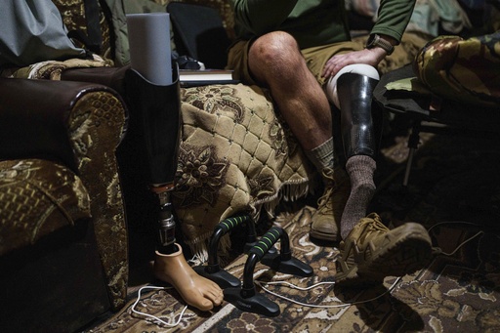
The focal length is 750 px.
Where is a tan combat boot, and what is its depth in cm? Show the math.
Position in the image: (381, 252)
Opposite edges: (337, 265), (430, 238)
Apparent size = √((430 − 337)² + (265 − 238)²) = 97 px
Real size ≈ 22.9 cm
Distance from the camera = focal length × real size / apparent size = 750 × 22.9 / 97 = 177.1 cm
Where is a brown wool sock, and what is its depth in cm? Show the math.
Position in the image: (357, 191)
Opposite edges: (345, 238), (365, 156)
Apparent size = √((365 − 345)² + (238 − 156)²) = 84 px
Real size ≈ 22.3 cm
Distance from the camera = focal length × real size / apparent size = 750 × 22.3 / 84 = 199.1 cm
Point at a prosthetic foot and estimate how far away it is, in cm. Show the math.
Position in the image: (187, 280)
Opposite edges: (155, 253), (219, 305)
Apparent size = √((219 − 155)² + (305 − 253)²) = 82 px
Real size ≈ 20.8 cm
Distance from the camera = focal length × real size / apparent size = 750 × 20.8 / 82 = 190.2 cm
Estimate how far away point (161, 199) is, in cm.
187.0
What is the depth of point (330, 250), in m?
2.14
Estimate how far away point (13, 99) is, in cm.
176.9
